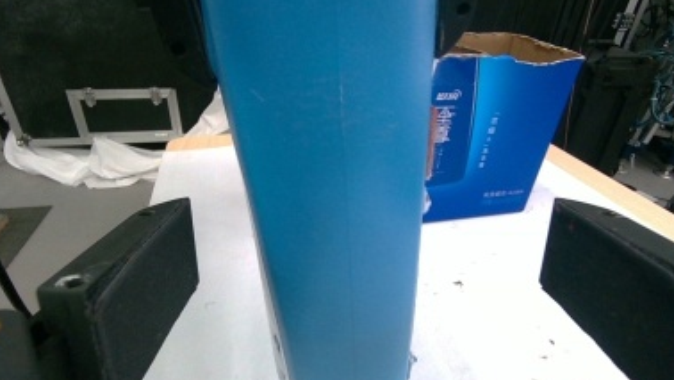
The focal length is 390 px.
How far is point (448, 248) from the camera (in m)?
0.354
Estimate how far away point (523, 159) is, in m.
0.372
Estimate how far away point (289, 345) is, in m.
0.088
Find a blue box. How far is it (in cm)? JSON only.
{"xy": [491, 140], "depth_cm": 35.1}
